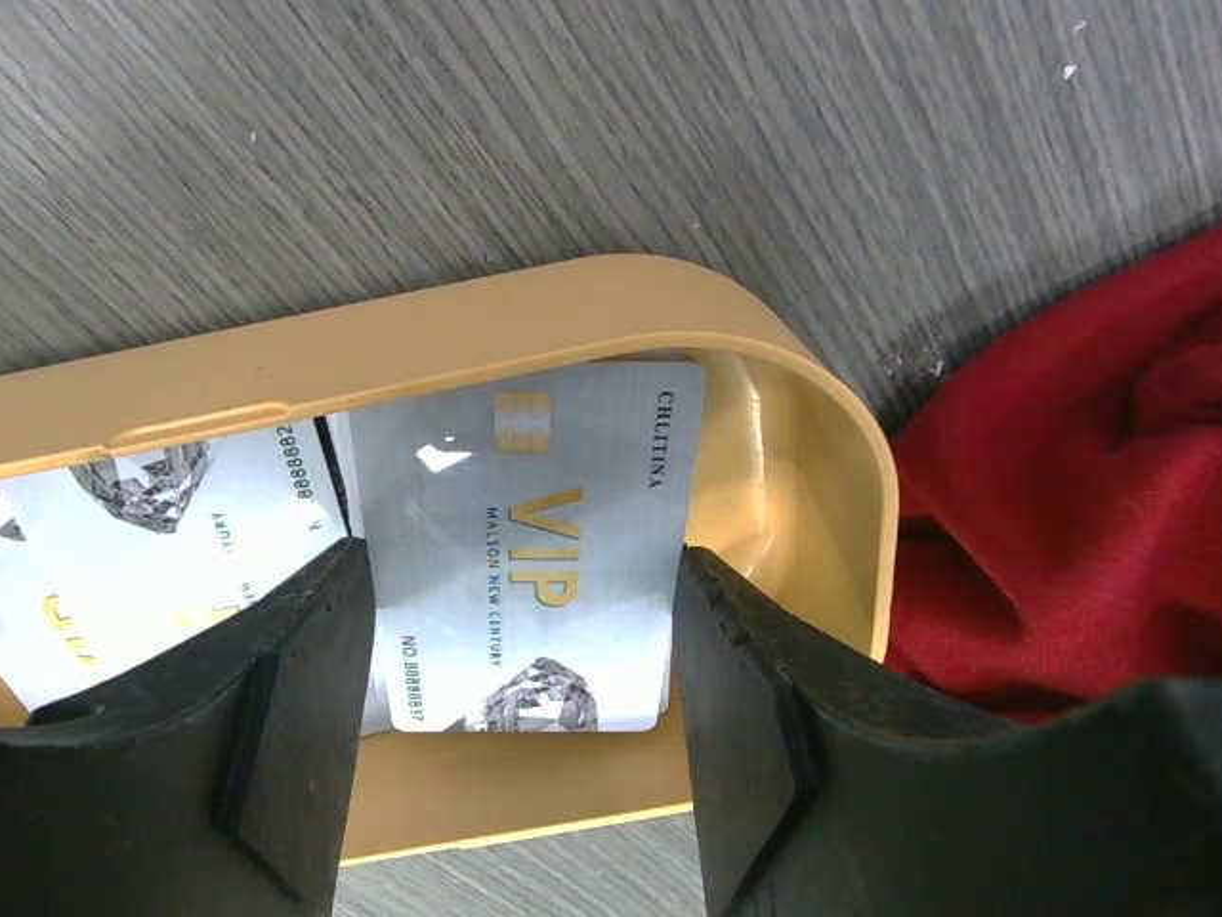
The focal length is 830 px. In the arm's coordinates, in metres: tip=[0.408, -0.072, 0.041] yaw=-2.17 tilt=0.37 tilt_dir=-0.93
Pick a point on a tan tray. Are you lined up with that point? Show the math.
Tan tray: pixel (487, 306)
Where the gripper would land: (518, 561)
Gap right in the picture ≈ -0.004 m
Gap up in the picture ≈ 0.047 m
Picture right, in the arm's axes = (cos(yaw), sin(yaw)) = (cos(-2.17), sin(-2.17)) = (-0.564, -0.826)
Picture up, in the arm's axes = (-sin(yaw), cos(yaw)) = (0.826, -0.564)
Move = gap right · picture right + gap up · picture up = -0.004 · (-0.564, -0.826) + 0.047 · (0.826, -0.564) = (0.041, -0.023) m
Target = tip + move = (0.408, -0.072) + (0.041, -0.023) = (0.449, -0.095) m
Distance to move = √(0.041² + (-0.023)²) = 0.047 m
Lined up (within 0.02 m)? 0.047 ≥ 0.02, so no
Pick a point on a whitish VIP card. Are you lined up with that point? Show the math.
Whitish VIP card: pixel (526, 449)
Where the gripper would land: (518, 561)
Gap right in the picture ≈ 0.001 m
Gap up in the picture ≈ 0.023 m
Picture right, in the arm's axes = (cos(yaw), sin(yaw)) = (cos(-2.17), sin(-2.17)) = (-0.564, -0.826)
Picture up, in the arm's axes = (-sin(yaw), cos(yaw)) = (0.826, -0.564)
Move = gap right · picture right + gap up · picture up = 0.001 · (-0.564, -0.826) + 0.023 · (0.826, -0.564) = (0.018, -0.014) m
Target = tip + move = (0.408, -0.072) + (0.018, -0.014) = (0.426, -0.086) m
Distance to move = √(0.018² + (-0.014)²) = 0.023 m
Lined up (within 0.02 m)? 0.023 ≥ 0.02, so no
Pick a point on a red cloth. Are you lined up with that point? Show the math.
Red cloth: pixel (1137, 440)
Where the gripper would land: (518, 561)
Gap right in the picture ≈ 0.103 m
Gap up in the picture ≈ 0.024 m
Picture right, in the arm's axes = (cos(yaw), sin(yaw)) = (cos(-2.17), sin(-2.17)) = (-0.564, -0.826)
Picture up, in the arm's axes = (-sin(yaw), cos(yaw)) = (0.826, -0.564)
Move = gap right · picture right + gap up · picture up = 0.103 · (-0.564, -0.826) + 0.024 · (0.826, -0.564) = (-0.038, -0.099) m
Target = tip + move = (0.408, -0.072) + (-0.038, -0.099) = (0.370, -0.171) m
Distance to move = √((-0.038)² + (-0.099)²) = 0.106 m
Lined up (within 0.02 m)? 0.106 ≥ 0.02, so no
